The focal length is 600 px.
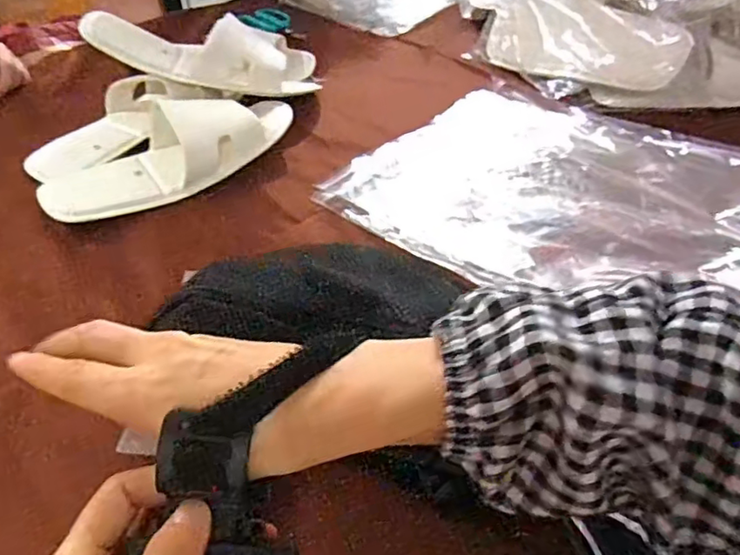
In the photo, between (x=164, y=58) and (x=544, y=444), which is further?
(x=164, y=58)

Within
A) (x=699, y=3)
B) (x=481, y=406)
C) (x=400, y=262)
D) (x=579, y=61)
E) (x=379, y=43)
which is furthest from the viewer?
(x=379, y=43)

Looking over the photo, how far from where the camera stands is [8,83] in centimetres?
77.7

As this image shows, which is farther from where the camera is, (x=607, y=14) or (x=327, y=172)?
(x=607, y=14)

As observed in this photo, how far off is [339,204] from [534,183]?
20.2cm

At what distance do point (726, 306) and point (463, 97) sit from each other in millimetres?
545

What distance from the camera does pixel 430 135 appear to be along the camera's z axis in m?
0.675

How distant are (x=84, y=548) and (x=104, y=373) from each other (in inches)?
2.72

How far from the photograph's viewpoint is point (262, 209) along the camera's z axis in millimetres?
597

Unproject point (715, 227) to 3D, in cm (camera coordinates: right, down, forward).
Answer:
(30.9, -4.6, 54.7)

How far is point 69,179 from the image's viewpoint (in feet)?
2.038

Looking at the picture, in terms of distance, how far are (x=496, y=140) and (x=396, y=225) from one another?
18.0cm

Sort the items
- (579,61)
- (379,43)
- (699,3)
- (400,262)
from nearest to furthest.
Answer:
(400,262) < (699,3) < (579,61) < (379,43)

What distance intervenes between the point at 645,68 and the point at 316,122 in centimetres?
38.6

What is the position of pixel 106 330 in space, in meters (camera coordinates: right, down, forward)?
(-0.123, 0.025, 0.281)

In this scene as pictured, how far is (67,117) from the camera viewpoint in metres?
0.763

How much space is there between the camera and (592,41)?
2.401ft

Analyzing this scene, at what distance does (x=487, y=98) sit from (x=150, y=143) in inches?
15.66

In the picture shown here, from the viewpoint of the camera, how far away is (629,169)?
0.615 meters

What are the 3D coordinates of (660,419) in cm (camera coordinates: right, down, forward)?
(10.2, 5.0, 21.8)

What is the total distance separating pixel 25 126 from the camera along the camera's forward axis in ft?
2.437

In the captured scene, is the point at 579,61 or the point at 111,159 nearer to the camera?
the point at 111,159

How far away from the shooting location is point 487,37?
0.854m
